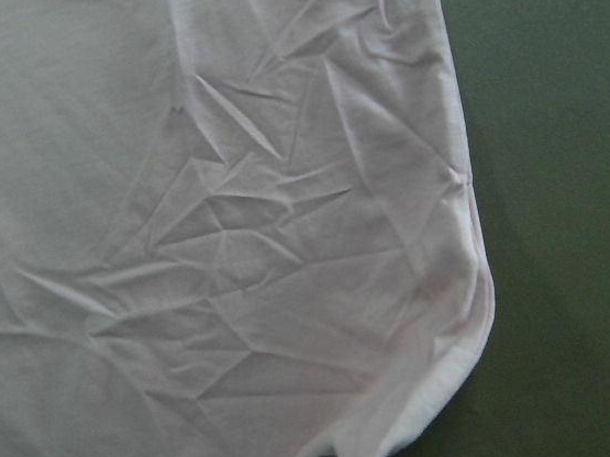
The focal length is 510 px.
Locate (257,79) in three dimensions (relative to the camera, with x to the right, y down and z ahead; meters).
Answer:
(-0.019, -0.060, 0.204)

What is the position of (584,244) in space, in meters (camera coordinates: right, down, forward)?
(0.101, 0.006, 0.184)

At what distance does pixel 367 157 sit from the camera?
19.7 cm

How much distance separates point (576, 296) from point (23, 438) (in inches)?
8.98

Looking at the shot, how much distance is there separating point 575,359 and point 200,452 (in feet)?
0.478

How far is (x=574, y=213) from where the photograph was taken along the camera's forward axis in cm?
18.5

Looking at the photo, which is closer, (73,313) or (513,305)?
(513,305)

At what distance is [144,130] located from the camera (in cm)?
21.0

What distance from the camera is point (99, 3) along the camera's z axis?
216 mm

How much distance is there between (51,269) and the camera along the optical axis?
215 millimetres

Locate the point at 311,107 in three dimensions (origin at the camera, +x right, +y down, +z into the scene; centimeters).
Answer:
(0.3, -4.8, 20.0)

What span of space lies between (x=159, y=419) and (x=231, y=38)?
15.7 centimetres

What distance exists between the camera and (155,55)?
0.689ft

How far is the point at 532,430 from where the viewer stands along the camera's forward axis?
7.27 inches

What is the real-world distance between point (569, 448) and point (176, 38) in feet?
0.712

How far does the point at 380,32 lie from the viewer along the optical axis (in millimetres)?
198

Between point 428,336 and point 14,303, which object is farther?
point 14,303

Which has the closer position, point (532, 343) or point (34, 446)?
point (532, 343)

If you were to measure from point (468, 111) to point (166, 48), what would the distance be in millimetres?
125

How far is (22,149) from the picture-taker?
220 mm

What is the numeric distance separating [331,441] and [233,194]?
0.099 m
